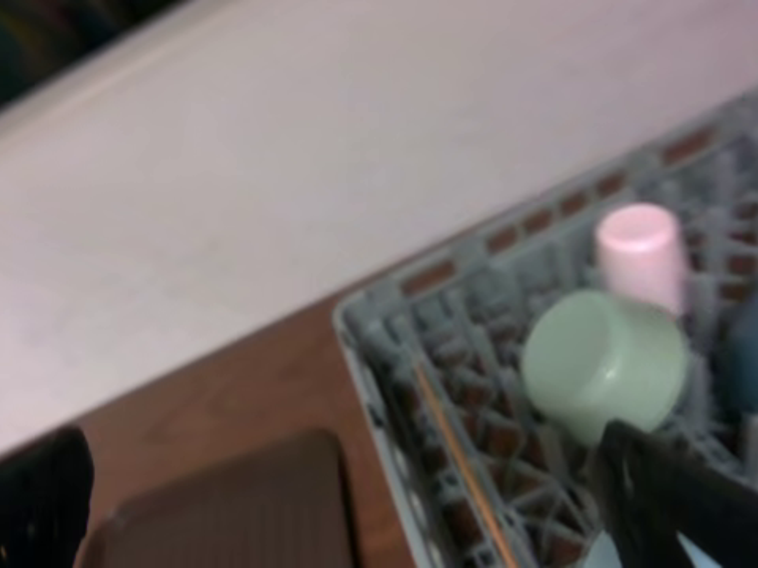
1. How far does the TCP still need to travel forward to reach the level of the wooden stick?
[A] 23.0 centimetres
[B] 36.3 centimetres
A
2. What distance is the pink cup from the camera at?
[A] 40.2 centimetres
[B] 70.6 centimetres
A
3. Does the end effector have to travel left to line up with the wooden stick?
[A] Yes
[B] No
B
4. Up or down, and how much, to bring the fingers in line with the wooden stick in the wrist camera picture?
[A] down 25.0 centimetres
[B] up 25.0 centimetres
A
5. Does the pink cup lie on the left-hand or right-hand side of the gripper?
[A] left
[B] right
B
